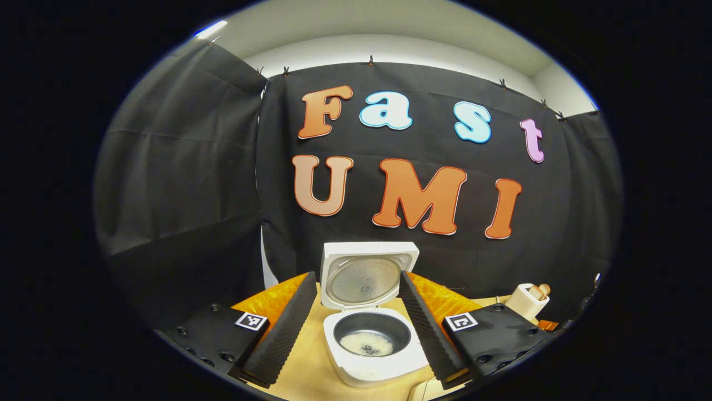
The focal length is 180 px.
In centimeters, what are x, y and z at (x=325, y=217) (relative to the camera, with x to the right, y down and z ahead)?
(-14.5, 7.9, 81.5)

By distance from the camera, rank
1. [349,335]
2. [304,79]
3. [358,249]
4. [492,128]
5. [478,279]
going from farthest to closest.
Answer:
1. [304,79]
2. [478,279]
3. [492,128]
4. [349,335]
5. [358,249]

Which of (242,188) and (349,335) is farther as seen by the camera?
(242,188)

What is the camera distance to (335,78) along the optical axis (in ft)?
2.340

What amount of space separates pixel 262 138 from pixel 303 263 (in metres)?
0.835

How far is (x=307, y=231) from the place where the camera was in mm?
865

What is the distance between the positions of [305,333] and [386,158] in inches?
31.86

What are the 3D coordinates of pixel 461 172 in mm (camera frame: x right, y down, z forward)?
(429, -136, 623)

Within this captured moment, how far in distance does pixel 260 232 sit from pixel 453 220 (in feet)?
3.236

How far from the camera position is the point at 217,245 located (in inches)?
23.14

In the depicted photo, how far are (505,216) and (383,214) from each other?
0.576m

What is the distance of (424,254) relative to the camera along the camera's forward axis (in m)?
0.701

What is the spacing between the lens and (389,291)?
1.409 feet

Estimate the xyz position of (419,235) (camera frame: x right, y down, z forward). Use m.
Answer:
(0.263, 0.158, 0.700)

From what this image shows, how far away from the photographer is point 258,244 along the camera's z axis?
2.909 feet

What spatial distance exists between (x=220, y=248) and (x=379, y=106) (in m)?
1.023

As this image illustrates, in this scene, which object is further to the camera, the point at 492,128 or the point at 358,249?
the point at 492,128

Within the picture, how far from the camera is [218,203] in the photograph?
610mm

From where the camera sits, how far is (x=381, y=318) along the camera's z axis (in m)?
0.400

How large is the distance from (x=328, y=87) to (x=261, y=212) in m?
0.854

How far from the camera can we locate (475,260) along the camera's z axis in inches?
25.34

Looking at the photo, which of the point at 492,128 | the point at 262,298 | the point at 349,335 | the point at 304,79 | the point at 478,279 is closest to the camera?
the point at 262,298

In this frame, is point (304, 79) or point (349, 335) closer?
point (349, 335)
